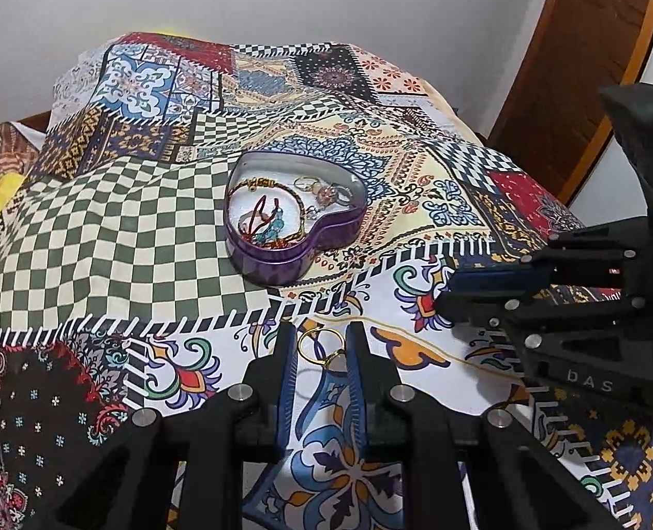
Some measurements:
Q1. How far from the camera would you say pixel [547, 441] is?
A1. Its depth is about 0.105 metres.

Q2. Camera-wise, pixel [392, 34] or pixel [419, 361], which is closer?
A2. Pixel [419, 361] is closer.

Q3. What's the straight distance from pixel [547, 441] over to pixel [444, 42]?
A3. My estimate is 1.886 metres.

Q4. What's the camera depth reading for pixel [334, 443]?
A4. The depth is 0.126 metres.

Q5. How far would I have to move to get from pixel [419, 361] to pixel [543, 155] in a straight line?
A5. It comes to 2.013 metres.

